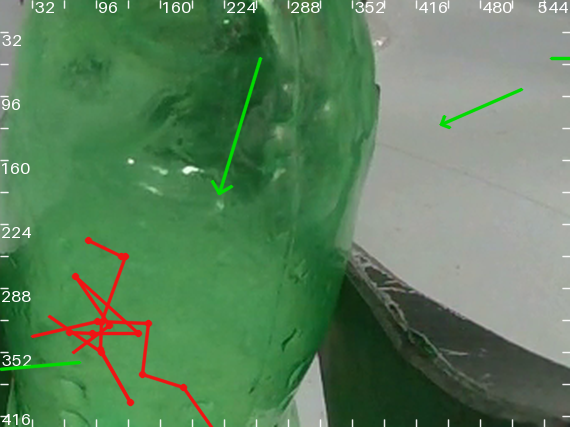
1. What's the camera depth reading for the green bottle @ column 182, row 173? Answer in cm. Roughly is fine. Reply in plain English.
From where the picture was taken, the green bottle @ column 182, row 173 is about 9 cm away.
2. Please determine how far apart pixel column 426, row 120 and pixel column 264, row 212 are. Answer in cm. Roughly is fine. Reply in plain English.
A string stretched from pixel column 426, row 120 to pixel column 264, row 212 would measure 39 cm.
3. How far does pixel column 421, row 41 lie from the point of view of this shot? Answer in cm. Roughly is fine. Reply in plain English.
From where the picture was taken, pixel column 421, row 41 is about 51 cm away.
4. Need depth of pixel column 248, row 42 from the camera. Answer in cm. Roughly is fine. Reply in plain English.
As far as I can tell, pixel column 248, row 42 is 8 cm from the camera.
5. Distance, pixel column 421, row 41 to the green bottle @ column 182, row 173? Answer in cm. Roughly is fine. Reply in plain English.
The straight-line distance between pixel column 421, row 41 and the green bottle @ column 182, row 173 is 46 cm.
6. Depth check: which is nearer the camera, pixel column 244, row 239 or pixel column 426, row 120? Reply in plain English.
Of pixel column 244, row 239 and pixel column 426, row 120, the one in front from the camera's view is pixel column 244, row 239.
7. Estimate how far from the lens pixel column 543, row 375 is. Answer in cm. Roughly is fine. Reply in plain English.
The scene depth at pixel column 543, row 375 is 8 cm.
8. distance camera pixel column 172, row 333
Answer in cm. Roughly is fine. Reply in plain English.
From where the picture was taken, pixel column 172, row 333 is about 10 cm away.
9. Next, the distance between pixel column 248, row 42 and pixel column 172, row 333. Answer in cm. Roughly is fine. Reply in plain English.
The actual distance between pixel column 248, row 42 and pixel column 172, row 333 is close to 4 cm.
